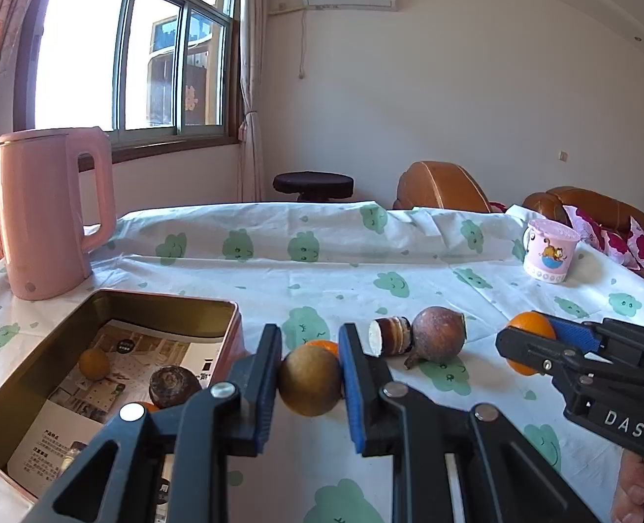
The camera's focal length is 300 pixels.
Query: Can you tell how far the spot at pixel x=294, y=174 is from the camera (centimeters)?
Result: 229.4 centimeters
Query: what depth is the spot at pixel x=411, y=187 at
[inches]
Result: 69.2 inches
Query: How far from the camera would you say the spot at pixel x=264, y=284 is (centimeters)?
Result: 34.9 centimeters
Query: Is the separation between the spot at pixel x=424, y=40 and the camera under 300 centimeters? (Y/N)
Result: Y
